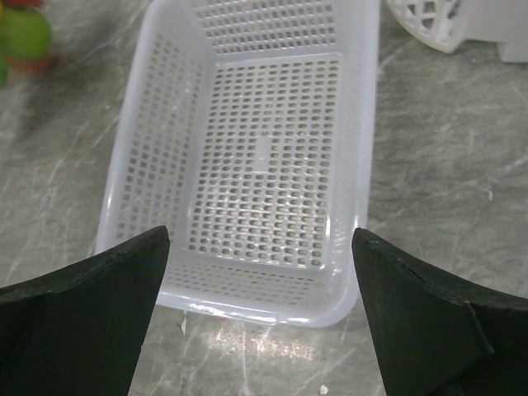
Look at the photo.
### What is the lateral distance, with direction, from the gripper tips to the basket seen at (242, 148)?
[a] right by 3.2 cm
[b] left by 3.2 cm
b

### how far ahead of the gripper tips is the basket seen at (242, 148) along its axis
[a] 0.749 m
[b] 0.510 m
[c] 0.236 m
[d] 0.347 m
c

